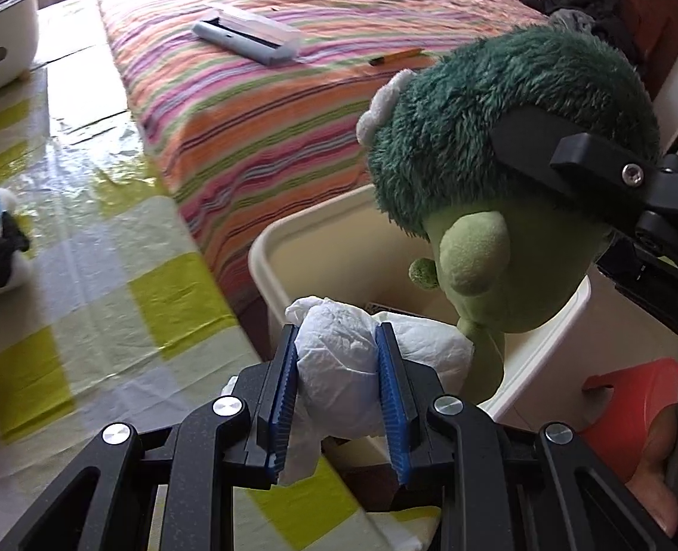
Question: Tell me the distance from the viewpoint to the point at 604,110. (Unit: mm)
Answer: 67 mm

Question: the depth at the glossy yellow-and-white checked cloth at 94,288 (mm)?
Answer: 180 mm

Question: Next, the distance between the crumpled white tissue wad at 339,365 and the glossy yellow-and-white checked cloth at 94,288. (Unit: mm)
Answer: 163 mm

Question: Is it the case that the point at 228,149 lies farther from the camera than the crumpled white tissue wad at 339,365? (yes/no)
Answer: yes

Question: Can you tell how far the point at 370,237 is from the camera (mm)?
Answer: 282 mm

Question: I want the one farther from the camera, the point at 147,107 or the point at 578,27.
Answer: the point at 578,27

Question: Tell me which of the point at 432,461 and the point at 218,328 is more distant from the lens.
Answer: the point at 218,328

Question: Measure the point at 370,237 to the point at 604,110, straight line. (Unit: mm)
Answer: 219 mm

